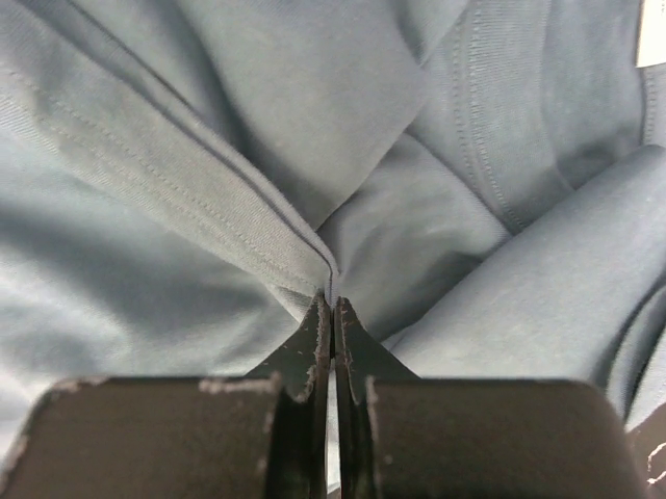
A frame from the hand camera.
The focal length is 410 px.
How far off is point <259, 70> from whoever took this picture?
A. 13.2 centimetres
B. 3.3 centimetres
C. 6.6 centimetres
A
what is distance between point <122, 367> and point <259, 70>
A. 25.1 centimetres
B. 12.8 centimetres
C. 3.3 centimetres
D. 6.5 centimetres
B
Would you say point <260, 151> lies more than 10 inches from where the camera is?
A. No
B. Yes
A
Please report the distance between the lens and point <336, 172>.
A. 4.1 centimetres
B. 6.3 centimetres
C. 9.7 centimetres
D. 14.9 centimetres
D
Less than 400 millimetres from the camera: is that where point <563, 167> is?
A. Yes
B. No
A
